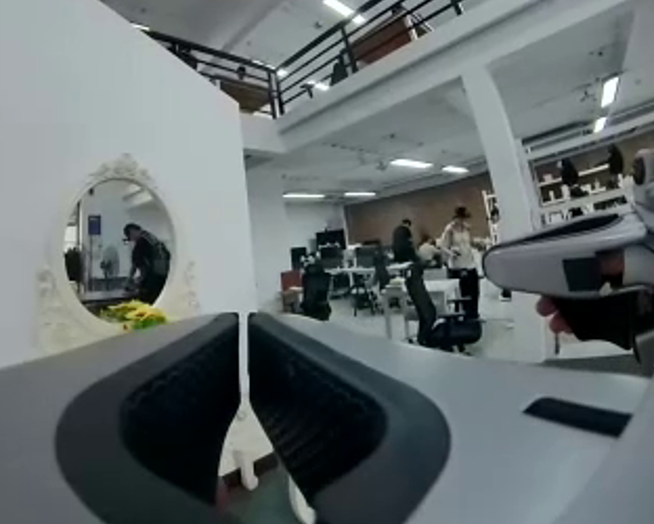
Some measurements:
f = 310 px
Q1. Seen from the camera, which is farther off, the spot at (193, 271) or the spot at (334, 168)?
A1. The spot at (334, 168).

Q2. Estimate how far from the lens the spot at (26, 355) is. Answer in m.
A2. 0.80 m.

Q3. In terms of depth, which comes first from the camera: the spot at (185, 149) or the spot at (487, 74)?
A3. The spot at (185, 149).

